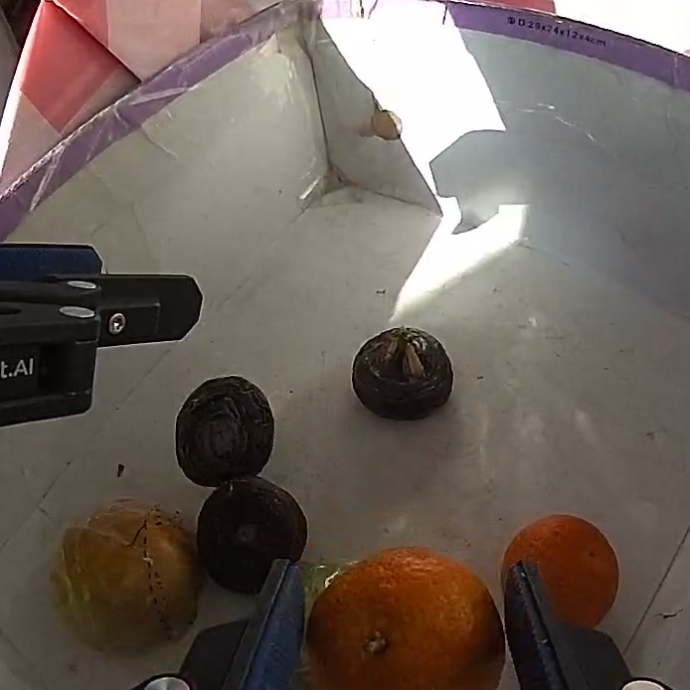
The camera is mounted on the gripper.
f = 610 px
Q: Suppose you list the objects from nearest to farthest relative to the camera. Is the big orange seen at (406, 631) listed earlier than the dark brown wrinkled fruit seen at (400, 372)?
A: Yes.
Q: If the rule is 'grab the dark brown wrinkled fruit seen at (400, 372) unless it is farther from the camera than the big orange seen at (406, 631)', should the dark brown wrinkled fruit seen at (400, 372) be grabbed?
A: No.
